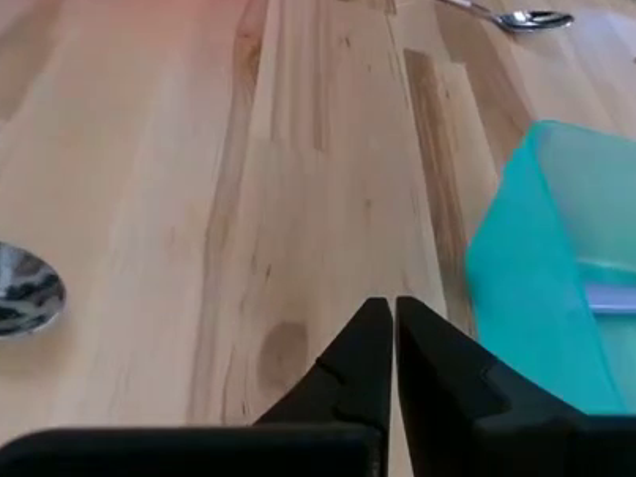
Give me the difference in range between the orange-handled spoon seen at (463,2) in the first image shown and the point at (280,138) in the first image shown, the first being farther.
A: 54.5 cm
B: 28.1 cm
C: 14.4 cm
C
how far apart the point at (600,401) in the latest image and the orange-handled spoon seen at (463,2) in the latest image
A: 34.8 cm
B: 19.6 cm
A
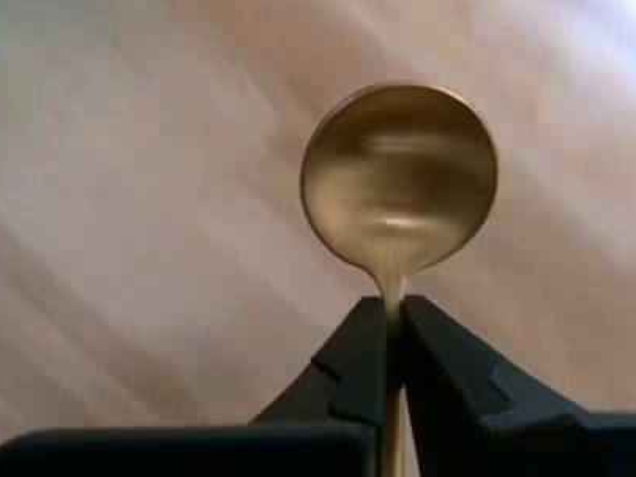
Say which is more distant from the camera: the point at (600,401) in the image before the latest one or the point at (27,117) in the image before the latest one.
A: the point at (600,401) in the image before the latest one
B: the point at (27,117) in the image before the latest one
B
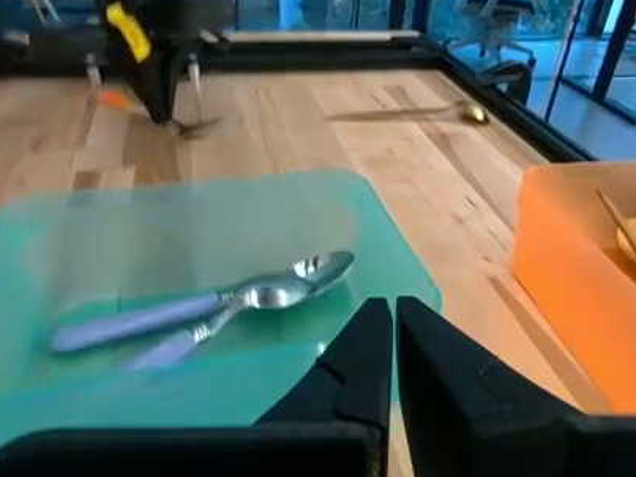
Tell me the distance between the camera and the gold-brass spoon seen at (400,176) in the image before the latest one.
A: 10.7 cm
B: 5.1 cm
A
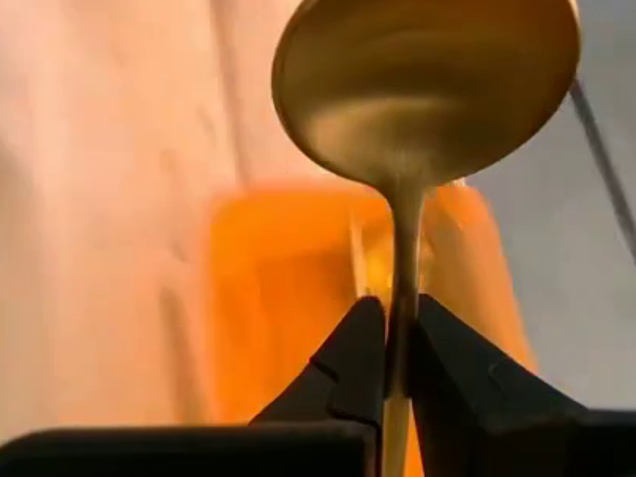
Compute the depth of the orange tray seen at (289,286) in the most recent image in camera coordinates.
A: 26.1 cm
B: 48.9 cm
A
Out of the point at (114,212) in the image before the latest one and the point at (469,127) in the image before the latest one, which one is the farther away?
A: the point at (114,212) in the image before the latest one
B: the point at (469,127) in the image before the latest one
B
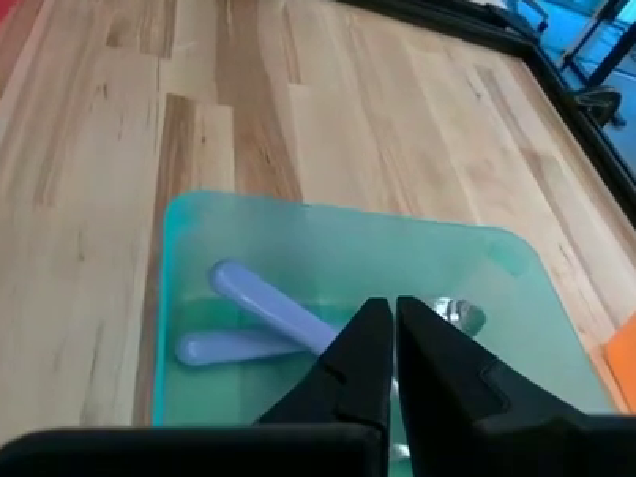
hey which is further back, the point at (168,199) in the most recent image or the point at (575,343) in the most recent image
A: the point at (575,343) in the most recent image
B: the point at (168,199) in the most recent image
B
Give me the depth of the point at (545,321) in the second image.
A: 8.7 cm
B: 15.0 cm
B
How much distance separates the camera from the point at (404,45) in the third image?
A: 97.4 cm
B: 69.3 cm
B
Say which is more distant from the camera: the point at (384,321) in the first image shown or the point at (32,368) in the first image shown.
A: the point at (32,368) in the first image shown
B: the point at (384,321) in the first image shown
A
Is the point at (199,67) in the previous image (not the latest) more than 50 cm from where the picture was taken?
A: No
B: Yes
A
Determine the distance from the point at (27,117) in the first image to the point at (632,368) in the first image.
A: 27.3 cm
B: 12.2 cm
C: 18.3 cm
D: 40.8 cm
A
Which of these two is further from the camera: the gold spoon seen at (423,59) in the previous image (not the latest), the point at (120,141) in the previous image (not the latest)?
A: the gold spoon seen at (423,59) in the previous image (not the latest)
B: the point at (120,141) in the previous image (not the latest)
B
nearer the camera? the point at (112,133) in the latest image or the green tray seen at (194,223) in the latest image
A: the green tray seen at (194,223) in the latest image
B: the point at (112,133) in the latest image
A
